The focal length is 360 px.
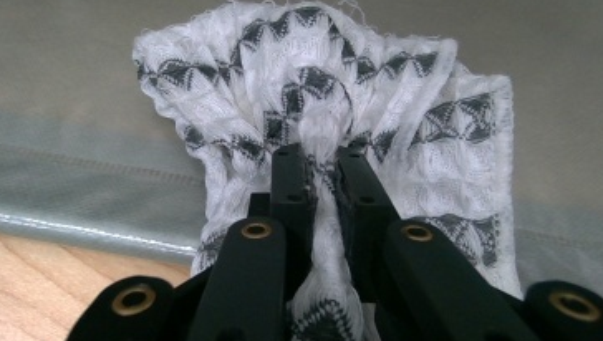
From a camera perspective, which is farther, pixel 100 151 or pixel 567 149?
pixel 567 149

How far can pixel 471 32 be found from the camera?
0.170 meters

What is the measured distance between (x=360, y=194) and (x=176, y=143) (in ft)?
0.246

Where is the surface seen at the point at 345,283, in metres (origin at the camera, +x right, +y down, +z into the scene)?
(0.009, 0.024, 0.078)

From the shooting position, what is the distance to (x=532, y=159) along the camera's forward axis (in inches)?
5.48

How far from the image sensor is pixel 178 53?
0.102m

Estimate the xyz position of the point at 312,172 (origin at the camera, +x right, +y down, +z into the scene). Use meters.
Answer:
(0.003, 0.001, 0.092)

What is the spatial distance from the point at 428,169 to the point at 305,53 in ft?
0.149

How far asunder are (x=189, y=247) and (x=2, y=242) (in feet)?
0.199

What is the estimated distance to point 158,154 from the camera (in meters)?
0.123

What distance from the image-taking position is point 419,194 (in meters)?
0.091

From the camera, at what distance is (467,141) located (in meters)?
0.092

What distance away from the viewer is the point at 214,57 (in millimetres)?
104

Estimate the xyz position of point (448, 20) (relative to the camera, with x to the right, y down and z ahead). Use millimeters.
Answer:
(70, -71, 173)

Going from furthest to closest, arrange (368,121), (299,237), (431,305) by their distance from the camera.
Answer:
(368,121)
(299,237)
(431,305)

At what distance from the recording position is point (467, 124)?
93 millimetres

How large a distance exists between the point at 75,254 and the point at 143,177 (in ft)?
0.099

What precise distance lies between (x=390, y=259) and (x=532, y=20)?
0.173m

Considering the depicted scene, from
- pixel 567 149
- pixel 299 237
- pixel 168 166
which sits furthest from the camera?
pixel 567 149

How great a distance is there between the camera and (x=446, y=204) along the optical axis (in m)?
0.090

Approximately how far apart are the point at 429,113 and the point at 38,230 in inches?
4.74

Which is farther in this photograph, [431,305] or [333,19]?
[333,19]

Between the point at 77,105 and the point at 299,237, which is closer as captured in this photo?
the point at 299,237
